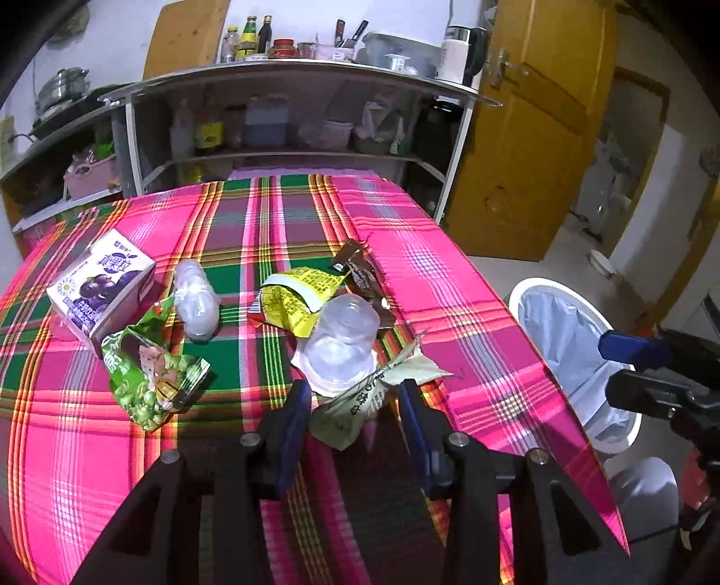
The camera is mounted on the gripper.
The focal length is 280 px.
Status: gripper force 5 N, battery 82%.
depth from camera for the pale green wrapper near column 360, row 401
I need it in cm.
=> 11.9 cm.
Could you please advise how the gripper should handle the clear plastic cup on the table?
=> Grip it gently by its sides, as thin plastic can easily be crushed.
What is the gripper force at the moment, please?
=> 5 N
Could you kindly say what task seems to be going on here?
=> Clearing rubbish off a table
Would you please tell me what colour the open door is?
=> Yellowish brown
